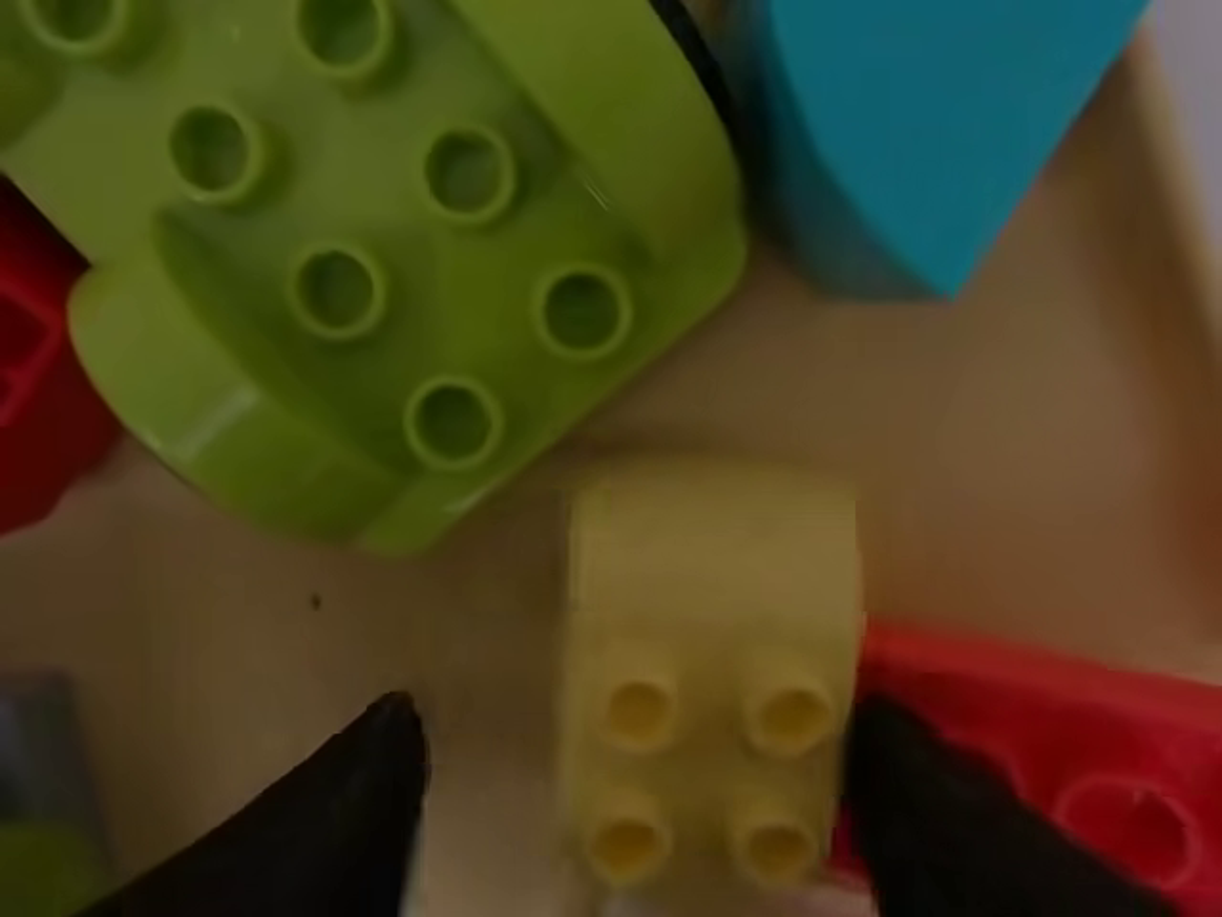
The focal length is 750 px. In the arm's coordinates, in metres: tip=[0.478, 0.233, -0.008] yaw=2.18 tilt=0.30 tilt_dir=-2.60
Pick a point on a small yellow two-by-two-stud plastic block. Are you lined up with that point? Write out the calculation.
Small yellow two-by-two-stud plastic block: at (709, 574)
Spot straight below the gripper: (631, 736)
Gap right in the image ≈ 0.008 m
Gap up in the image ≈ 0.025 m
Image right, in the arm's axes = (cos(yaw), sin(yaw)) = (cos(2.18), sin(2.18)) = (-0.572, 0.820)
Image up, in the arm's axes = (-sin(yaw), cos(yaw)) = (-0.820, -0.572)
Move = gap right × image right + gap up × image up = 0.008 × (-0.572, 0.820) + 0.025 × (-0.820, -0.572) = (-0.025, -0.008) m
Target = tip + move = (0.478, 0.233) + (-0.025, -0.008) = (0.453, 0.225) m
Length of the move = √((-0.025)² + (-0.008)²) = 0.026 m
Lined up (within 0.02 m)? 0.026 ≥ 0.02, so no
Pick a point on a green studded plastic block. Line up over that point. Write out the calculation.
Green studded plastic block: at (390, 247)
Spot straight below the gripper: (631, 736)
Gap right in the image ≈ -0.023 m
Gap up in the image ≈ 0.058 m
Image right, in the arm's axes = (cos(yaw), sin(yaw)) = (cos(2.18), sin(2.18)) = (-0.572, 0.820)
Image up, in the arm's axes = (-sin(yaw), cos(yaw)) = (-0.820, -0.572)
Move = gap right × image right + gap up × image up = -0.023 × (-0.572, 0.820) + 0.058 × (-0.820, -0.572) = (-0.034, -0.052) m
Target = tip + move = (0.478, 0.233) + (-0.034, -0.052) = (0.444, 0.181) m
Length of the move = √((-0.034)² + (-0.052)²) = 0.062 m
Lined up already (within 0.02 m)? 0.062 ≥ 0.02, so no
